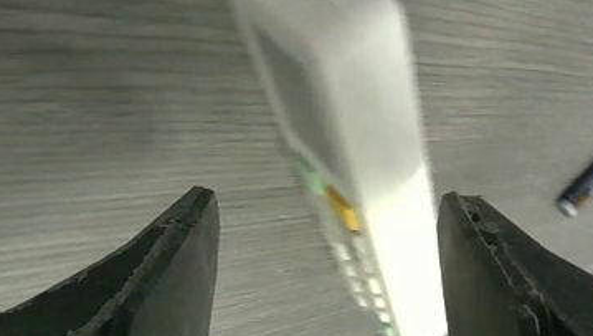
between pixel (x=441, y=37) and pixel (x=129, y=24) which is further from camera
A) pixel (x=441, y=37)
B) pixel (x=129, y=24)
A)
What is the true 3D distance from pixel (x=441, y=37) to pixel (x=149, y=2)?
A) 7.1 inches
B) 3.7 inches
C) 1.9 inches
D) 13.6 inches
B)
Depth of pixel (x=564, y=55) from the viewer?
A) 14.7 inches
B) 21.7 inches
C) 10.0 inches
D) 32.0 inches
C)
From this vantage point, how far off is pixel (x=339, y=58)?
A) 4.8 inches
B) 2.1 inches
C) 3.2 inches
A)
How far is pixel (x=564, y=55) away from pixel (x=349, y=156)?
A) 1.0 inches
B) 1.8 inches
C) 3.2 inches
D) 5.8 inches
D)
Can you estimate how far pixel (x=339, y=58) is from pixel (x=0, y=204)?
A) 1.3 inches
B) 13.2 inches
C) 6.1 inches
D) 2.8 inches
D)
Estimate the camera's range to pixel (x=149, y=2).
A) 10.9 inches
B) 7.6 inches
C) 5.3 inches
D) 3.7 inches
C)
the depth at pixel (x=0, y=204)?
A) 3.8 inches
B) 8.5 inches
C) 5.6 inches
C)
